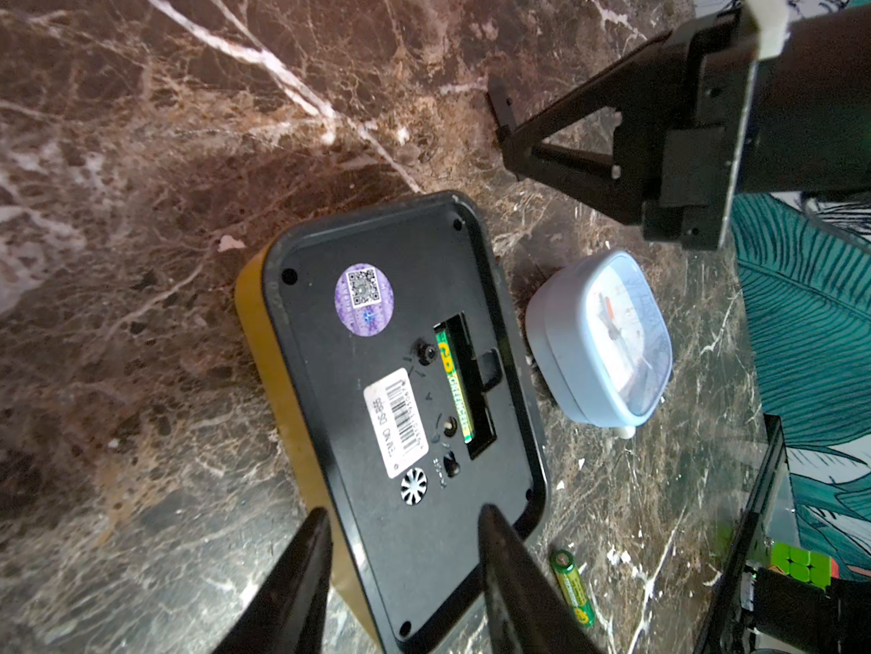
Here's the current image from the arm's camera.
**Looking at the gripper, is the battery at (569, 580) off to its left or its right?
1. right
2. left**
1. right

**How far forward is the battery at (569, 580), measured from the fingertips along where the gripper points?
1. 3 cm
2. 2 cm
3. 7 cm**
3. 7 cm

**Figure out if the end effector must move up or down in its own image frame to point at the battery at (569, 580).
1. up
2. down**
2. down

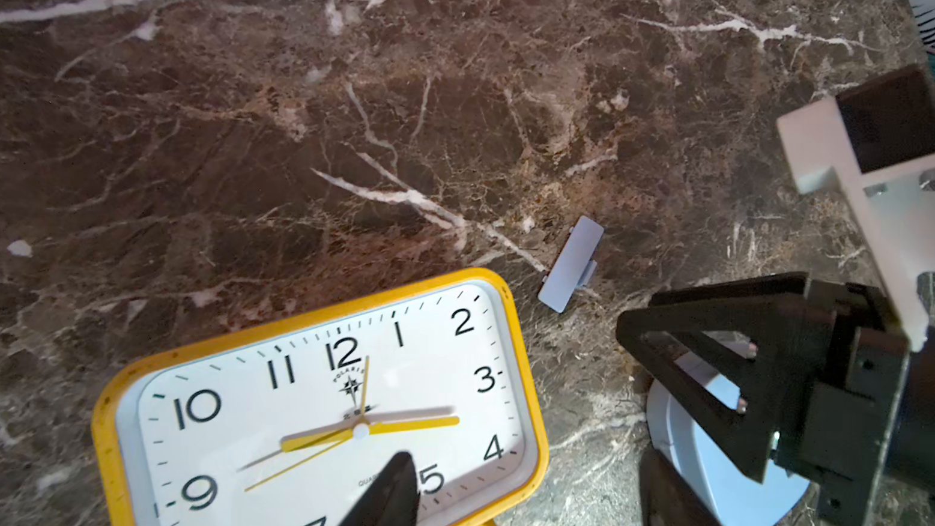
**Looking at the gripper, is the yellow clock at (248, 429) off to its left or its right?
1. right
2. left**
2. left

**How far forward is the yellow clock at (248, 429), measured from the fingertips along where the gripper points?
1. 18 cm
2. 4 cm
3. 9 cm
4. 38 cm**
2. 4 cm

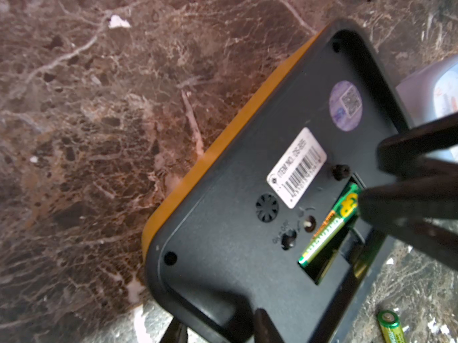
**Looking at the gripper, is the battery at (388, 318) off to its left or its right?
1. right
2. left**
1. right

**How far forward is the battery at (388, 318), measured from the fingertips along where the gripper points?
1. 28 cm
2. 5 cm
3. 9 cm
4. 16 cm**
2. 5 cm

